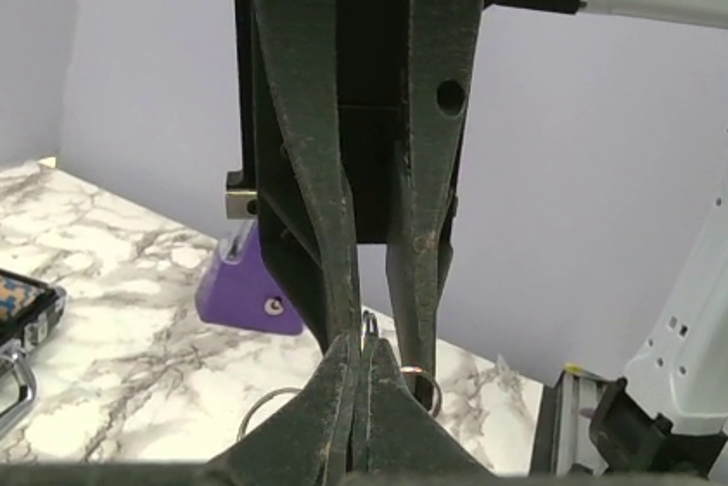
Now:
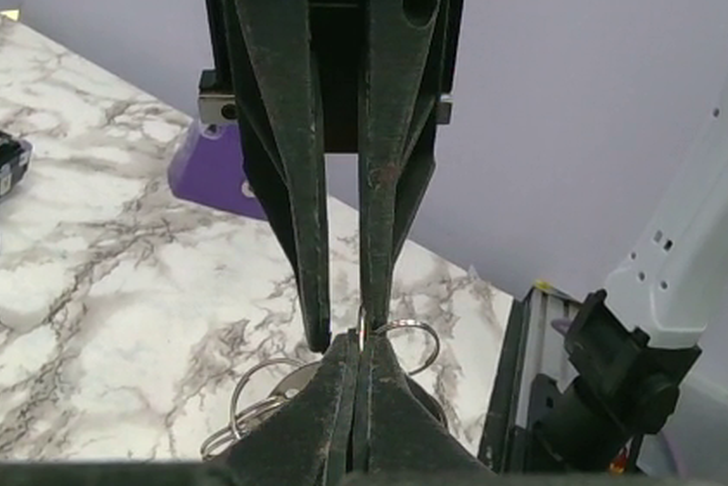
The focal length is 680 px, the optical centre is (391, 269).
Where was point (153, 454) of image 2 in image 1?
out of view
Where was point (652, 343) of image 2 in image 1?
[676, 429]
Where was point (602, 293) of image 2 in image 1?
[623, 380]
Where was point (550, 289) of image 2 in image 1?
[581, 372]
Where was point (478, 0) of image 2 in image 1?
[475, 104]
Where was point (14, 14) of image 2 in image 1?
[51, 161]
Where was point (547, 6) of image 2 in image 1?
[541, 102]
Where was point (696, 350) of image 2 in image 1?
[721, 436]
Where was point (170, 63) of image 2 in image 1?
[194, 190]
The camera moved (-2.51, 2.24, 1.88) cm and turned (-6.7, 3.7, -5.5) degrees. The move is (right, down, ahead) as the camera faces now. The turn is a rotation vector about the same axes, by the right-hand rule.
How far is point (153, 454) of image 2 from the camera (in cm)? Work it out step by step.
Match in image 1: out of view, so can't triangulate
Depth by eye: about 39.0 cm
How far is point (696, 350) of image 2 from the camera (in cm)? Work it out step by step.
Match in image 1: (721, 436)
Lens distortion: small
With the camera's turn undone = (721, 436) rotated by (6.7, -3.7, 5.5) degrees = (649, 377)
Parallax in x = 649 - 696 = -47 px
Pixels from centre = 649 - 391 = 258 px
Depth = (focal length * move right - pixels from centre * move ahead) / parallax = (680 * (-2.51) - 258 * 1.88) / (-47) = (-1706.8 - 485.04) / (-47) = -2191.84 / (-47) = 46.6 cm
